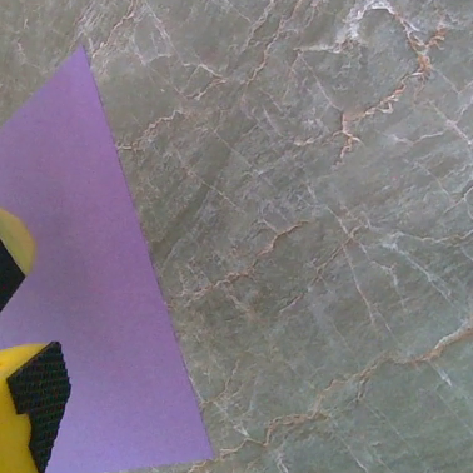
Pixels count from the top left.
Relative to my fingers, the purple paper sheet @ <90, 295> is on my left.
The approach-axis offset between the TCP and the purple paper sheet @ <90, 295> is 118 mm.
